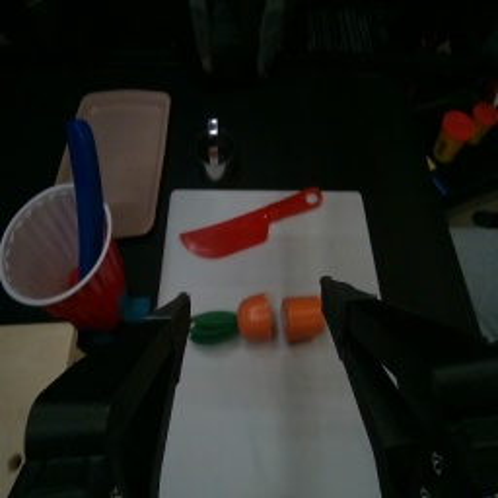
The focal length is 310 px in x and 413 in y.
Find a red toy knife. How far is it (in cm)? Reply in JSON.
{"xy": [249, 220], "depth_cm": 38.8}
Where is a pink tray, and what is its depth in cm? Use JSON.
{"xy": [121, 148], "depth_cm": 43.1}
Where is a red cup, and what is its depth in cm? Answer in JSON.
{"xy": [55, 249], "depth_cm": 30.6}
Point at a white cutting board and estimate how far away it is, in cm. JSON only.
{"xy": [271, 419], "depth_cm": 30.2}
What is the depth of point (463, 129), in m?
0.565
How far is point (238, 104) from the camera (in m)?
0.471
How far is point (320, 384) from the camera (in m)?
0.316
